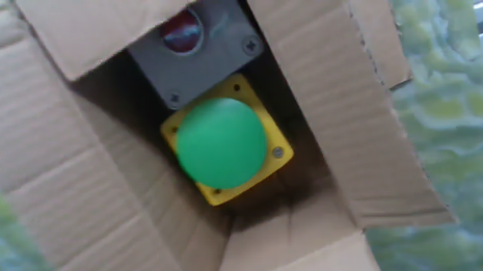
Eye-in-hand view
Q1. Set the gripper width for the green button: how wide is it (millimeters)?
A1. 58 millimeters.

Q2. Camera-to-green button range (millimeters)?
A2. 300 millimeters.

